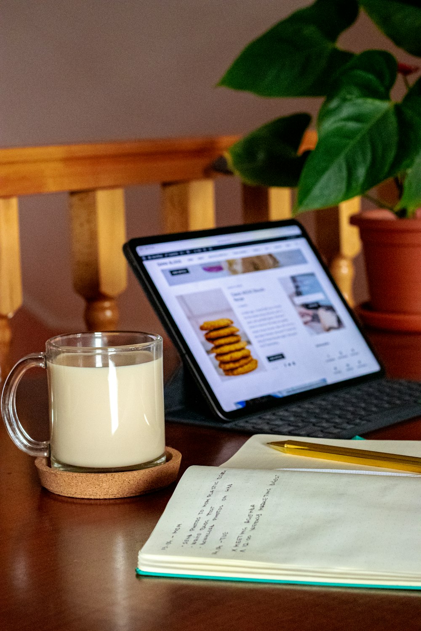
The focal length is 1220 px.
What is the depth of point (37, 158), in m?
1.396
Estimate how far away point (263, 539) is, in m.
0.755
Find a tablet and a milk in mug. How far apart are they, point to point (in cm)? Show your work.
Tablet: pixel (252, 314), depth ≈ 108.8 cm
Milk in mug: pixel (106, 410), depth ≈ 84.1 cm
Offset across the image ≈ 12.8 cm
Depth offset = 108.8 - 84.1 = 24.7 cm
Straight-line distance = sqrt(offset across the image^2 + depth offset^2) = sqrt(12.8^2 + 24.7^2) = 27.8 cm
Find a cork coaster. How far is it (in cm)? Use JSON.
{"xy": [110, 479], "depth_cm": 83.4}
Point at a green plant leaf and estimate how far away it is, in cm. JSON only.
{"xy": [352, 135], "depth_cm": 124.5}
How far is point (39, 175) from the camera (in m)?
1.403
